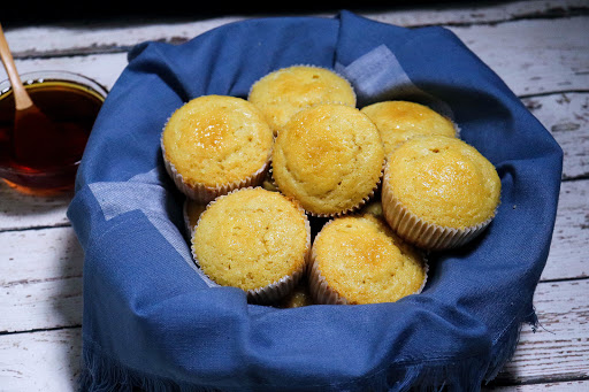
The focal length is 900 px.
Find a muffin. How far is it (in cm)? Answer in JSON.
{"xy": [438, 192], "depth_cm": 52.9}
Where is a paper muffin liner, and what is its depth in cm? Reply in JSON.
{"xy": [274, 286], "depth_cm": 52.6}
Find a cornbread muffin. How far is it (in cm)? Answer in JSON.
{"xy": [253, 243], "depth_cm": 52.7}
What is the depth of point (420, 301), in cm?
49.4
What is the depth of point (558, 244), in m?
0.630
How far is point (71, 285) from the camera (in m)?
0.611
